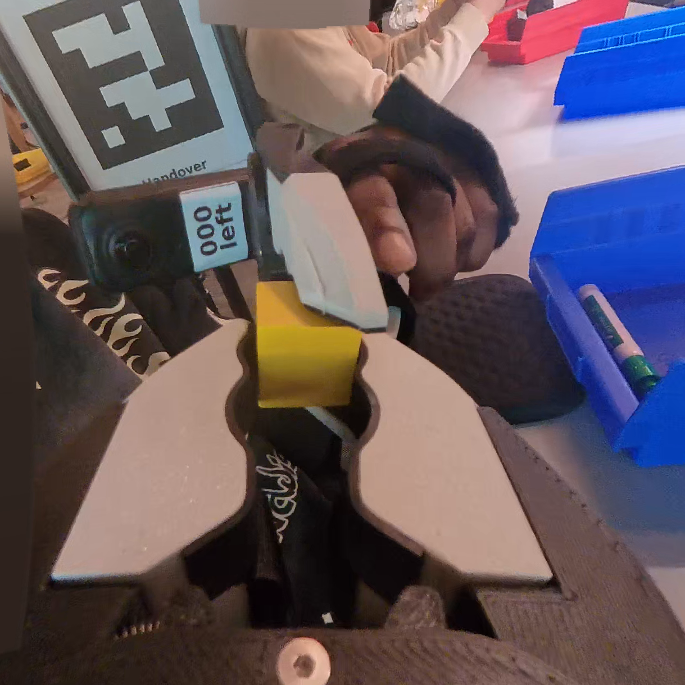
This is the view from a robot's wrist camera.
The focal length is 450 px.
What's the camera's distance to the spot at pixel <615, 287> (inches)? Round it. about 17 in
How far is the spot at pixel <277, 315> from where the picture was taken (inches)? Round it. about 4 in
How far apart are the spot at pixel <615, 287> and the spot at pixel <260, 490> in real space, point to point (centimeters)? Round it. about 36 cm
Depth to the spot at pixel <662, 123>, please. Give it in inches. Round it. about 29 in
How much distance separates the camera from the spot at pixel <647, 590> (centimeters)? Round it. about 6 cm
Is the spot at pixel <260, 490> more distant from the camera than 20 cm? yes
